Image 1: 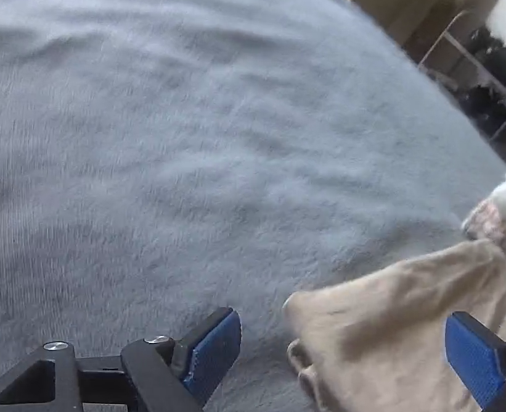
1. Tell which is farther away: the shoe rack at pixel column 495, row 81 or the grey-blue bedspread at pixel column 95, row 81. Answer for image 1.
the shoe rack
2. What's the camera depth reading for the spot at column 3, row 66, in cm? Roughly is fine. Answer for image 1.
roughly 26 centimetres
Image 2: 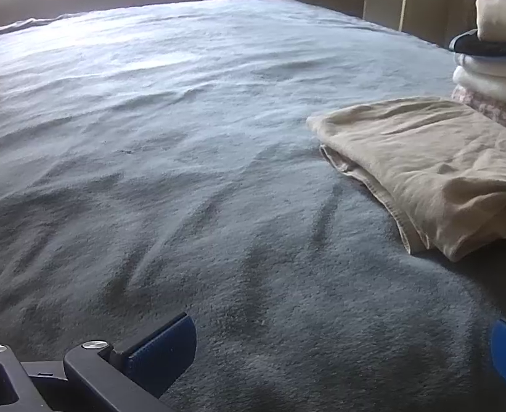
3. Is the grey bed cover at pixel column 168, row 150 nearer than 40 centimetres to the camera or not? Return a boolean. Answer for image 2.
false
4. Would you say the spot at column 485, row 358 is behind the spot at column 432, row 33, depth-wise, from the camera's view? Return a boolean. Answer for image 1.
false
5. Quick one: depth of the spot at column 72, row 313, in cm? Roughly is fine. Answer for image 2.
roughly 28 centimetres
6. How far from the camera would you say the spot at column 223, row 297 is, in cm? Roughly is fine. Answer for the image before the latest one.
roughly 22 centimetres
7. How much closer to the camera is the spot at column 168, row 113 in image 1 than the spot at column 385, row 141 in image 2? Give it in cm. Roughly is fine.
9 centimetres
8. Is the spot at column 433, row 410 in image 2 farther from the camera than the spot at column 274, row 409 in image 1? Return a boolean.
true
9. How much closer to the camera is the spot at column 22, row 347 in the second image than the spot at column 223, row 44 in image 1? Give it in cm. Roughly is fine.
17 centimetres
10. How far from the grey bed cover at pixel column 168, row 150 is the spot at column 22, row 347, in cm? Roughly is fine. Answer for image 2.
roughly 28 centimetres
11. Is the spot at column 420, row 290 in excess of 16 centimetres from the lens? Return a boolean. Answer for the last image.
true
